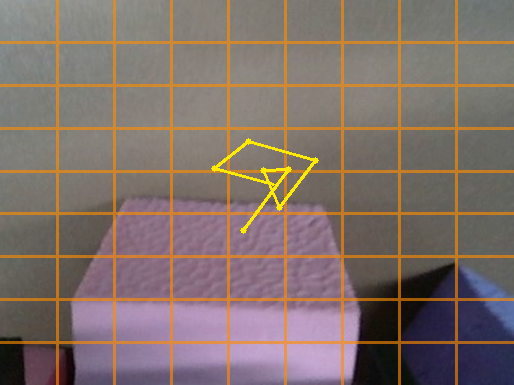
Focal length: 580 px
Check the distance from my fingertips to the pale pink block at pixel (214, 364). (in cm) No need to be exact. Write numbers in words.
five centimetres
